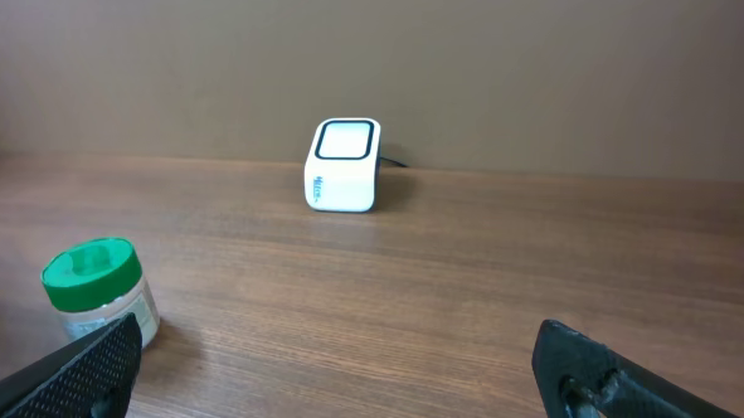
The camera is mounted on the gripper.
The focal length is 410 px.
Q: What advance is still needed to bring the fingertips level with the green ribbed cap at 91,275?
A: 171 mm
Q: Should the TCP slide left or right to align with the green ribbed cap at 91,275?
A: left
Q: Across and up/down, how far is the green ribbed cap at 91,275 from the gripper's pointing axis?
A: left 181 mm; down 108 mm
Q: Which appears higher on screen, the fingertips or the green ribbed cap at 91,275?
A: the green ribbed cap at 91,275
